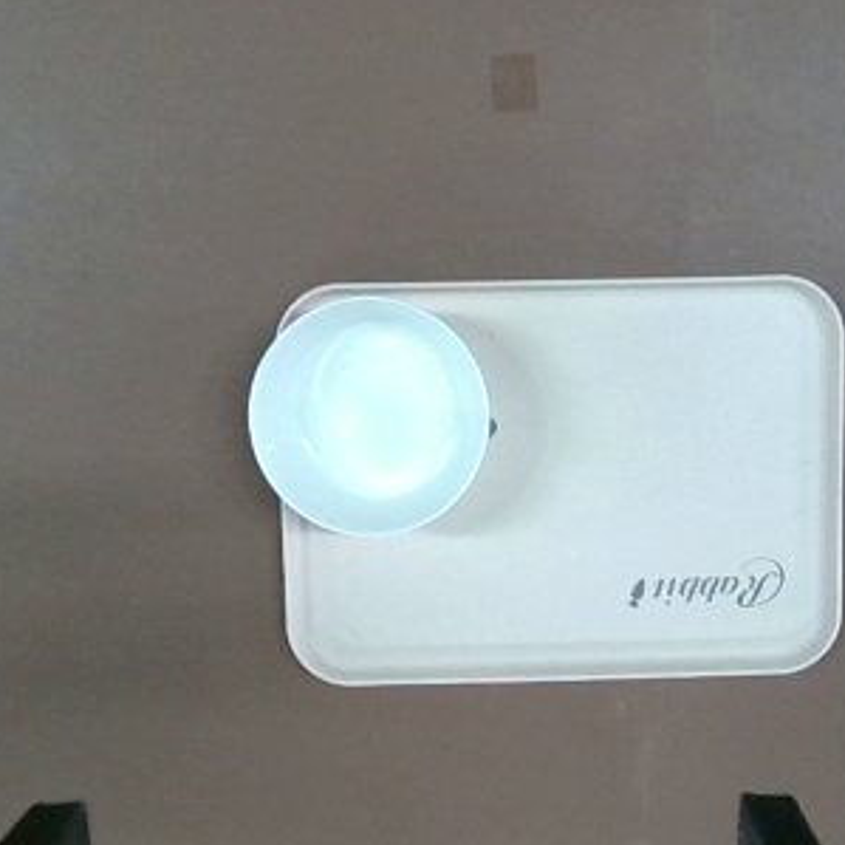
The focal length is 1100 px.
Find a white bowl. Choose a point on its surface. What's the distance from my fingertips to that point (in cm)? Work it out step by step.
Where the fingertips would meet: pixel (420, 819), depth ≈ 16.4 cm
White bowl: pixel (371, 419), depth ≈ 58.0 cm
Ahead = object depth − fingertip depth = 58.0 − 16.4 = 41.6 cm
Right of the fingertips ≈ -5.2 cm
Down from the fingertips ≈ -5.4 cm
Distance = √(ahead² + right² + down²) = √(41.6² + (-5.2)² + (-5.4)²) = 42.3 cm
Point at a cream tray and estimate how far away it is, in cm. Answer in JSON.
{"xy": [707, 425], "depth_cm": 59.9}
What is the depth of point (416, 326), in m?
0.555
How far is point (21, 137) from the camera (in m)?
0.581
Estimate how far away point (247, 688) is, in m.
0.610
